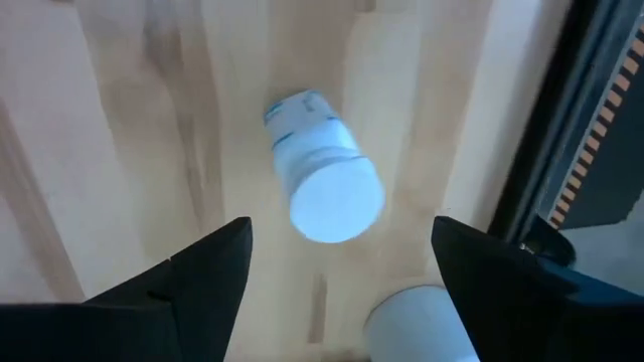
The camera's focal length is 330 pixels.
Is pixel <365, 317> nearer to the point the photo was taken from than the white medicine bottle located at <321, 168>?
No
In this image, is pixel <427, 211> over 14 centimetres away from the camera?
Yes
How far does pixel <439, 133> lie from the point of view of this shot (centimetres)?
~22.9 centimetres
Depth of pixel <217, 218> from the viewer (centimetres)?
~22.3 centimetres
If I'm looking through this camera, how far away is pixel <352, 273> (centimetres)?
~27.7 centimetres
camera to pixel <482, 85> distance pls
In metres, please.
~0.219 metres
